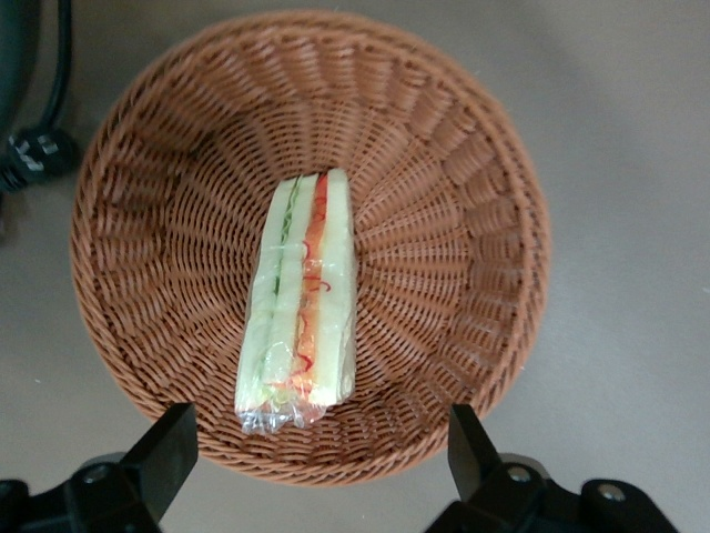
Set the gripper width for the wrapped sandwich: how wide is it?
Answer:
about 5.5 cm
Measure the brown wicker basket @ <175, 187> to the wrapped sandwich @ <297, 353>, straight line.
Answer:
about 16.8 cm
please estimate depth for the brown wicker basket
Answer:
about 29.7 cm
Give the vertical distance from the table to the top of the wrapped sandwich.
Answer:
about 13.2 cm
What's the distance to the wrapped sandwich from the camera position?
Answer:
about 20.1 cm
